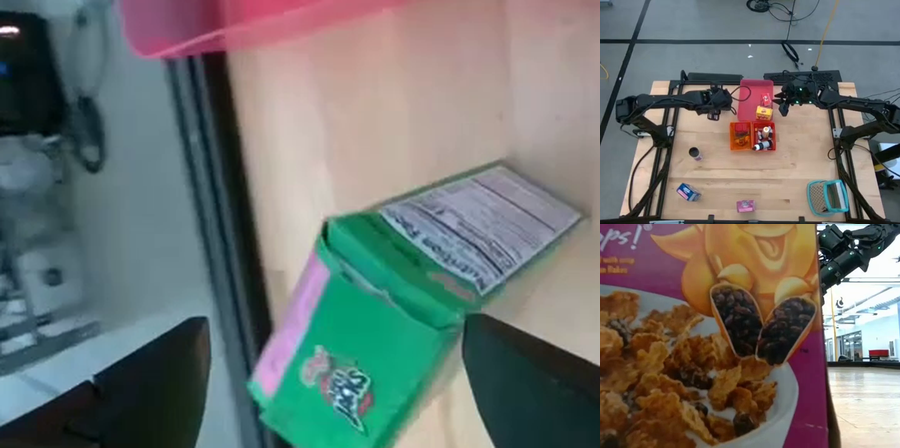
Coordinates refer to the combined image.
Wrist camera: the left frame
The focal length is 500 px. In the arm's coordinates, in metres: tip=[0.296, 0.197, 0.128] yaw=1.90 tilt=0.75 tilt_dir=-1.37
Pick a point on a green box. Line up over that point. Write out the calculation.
Green box: pixel (400, 325)
Where the gripper would land: (348, 324)
Error right in the image: about 0.012 m
Error up in the image: about 0.002 m
Image right, in the arm's axes = (cos(yaw), sin(yaw)) = (cos(1.90), sin(1.90)) = (-0.323, 0.946)
Image up, in the arm's axes = (-sin(yaw), cos(yaw)) = (-0.946, -0.323)
Move = error right * image right + error up * image up = 0.012 * (-0.323, 0.946) + 0.002 * (-0.946, -0.323) = (-0.006, 0.011) m
Target = tip + move = (0.296, 0.197) + (-0.006, 0.011) = (0.290, 0.208) m
Length of the move = sqrt((-0.006)^2 + 0.011^2) = 0.013 m
Already lined up (within 0.02 m)? 0.013 < 0.02, so yes
